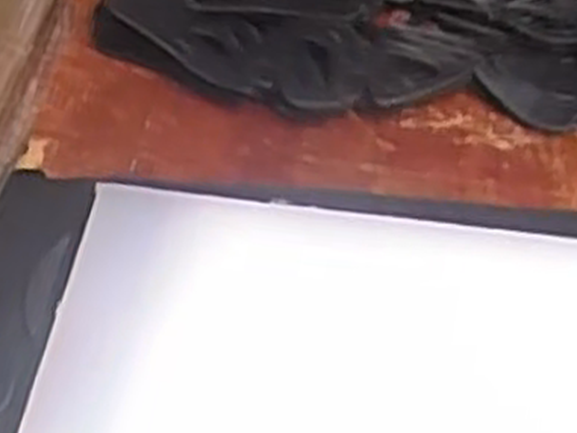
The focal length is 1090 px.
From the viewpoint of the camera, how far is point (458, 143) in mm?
508

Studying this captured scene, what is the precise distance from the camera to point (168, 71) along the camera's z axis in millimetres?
518

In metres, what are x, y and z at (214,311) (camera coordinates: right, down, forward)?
(-0.029, 0.037, 0.431)

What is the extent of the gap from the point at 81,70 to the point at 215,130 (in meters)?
0.078

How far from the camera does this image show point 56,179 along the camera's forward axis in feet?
1.553

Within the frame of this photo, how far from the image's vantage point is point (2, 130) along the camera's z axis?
0.486 metres

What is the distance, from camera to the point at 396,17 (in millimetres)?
546

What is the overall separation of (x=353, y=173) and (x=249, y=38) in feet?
0.297

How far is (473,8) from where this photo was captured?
0.548 meters

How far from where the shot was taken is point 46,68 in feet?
1.721

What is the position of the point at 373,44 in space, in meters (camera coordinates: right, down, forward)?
(0.041, -0.083, 0.524)

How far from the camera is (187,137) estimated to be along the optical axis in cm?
49.6

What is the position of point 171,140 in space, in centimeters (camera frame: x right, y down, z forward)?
(-5.3, -3.5, 49.6)

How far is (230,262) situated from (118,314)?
0.157ft

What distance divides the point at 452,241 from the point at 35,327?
0.527 ft

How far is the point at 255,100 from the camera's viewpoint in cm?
50.3

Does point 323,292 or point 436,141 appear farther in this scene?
point 436,141

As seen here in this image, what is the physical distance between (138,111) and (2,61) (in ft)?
0.210

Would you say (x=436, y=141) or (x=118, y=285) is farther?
(x=436, y=141)

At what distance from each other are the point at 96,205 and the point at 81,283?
3.2 cm
